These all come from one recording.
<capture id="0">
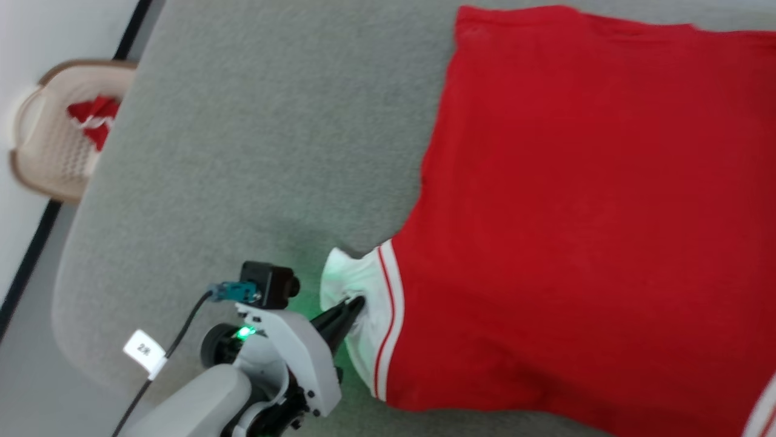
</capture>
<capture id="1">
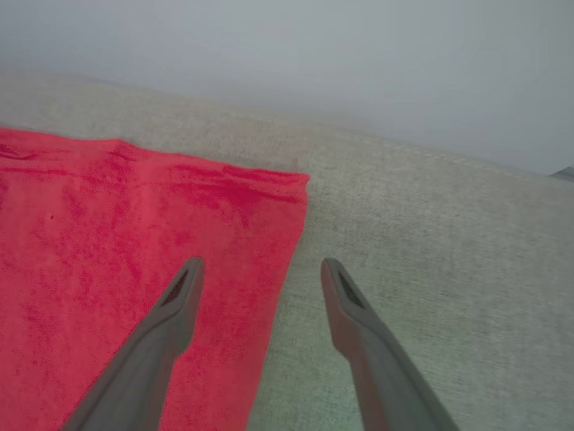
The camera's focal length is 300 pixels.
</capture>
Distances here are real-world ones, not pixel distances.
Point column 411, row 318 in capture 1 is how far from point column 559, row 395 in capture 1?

roughly 85 mm

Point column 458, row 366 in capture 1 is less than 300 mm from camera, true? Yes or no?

yes

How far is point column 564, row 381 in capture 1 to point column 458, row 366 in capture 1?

roughly 58 mm

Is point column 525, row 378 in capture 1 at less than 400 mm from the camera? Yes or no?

yes

